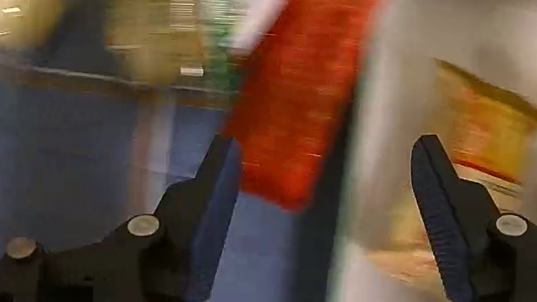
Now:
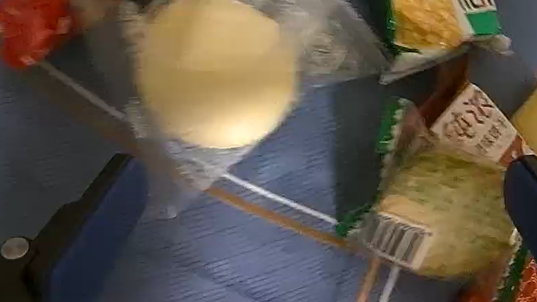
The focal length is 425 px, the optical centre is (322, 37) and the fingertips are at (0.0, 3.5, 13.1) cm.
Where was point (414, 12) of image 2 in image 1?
out of view
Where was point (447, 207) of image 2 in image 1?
[134, 23]
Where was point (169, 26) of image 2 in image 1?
out of view
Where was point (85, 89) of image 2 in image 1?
out of view
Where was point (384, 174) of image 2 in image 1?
[108, 22]
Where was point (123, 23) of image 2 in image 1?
out of view
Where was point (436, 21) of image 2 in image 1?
out of view
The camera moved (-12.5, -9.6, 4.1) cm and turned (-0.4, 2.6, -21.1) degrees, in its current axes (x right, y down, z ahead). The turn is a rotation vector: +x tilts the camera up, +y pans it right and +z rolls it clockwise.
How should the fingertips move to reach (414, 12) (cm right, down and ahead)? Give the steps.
Same point in image 1: out of view, so can't triangulate
Estimated depth: about 17.1 cm
Right of the camera = (x - centre x) * depth / focal length = (414 - 322) * 17.1 / 425 = 3.7 cm
Down from the camera = (y - centre y) * depth / focal length = (12 - 37) * 17.1 / 425 = -1.0 cm
Offset = (right, down, depth) - fingertips = (3.7, -1.0, 17.1) - (0.0, 3.5, 13.1) = (3.7, -4.5, 4.0) cm
If I closed now, would that point be between the fingertips? no
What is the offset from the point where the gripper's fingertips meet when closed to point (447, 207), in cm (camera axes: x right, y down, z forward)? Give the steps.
Same point in image 1: (134, 23)
Lens distortion: too large to triangulate
Estimated depth: about 13.0 cm
Right of the camera: about 4.2 cm
Down from the camera: about 5.7 cm
Offset = (right, down, depth) - fingertips = (4.2, 5.7, 13.0) - (0.0, 3.5, 13.1) = (4.2, 2.2, -0.1) cm
If I closed now, would that point be between the fingertips? no
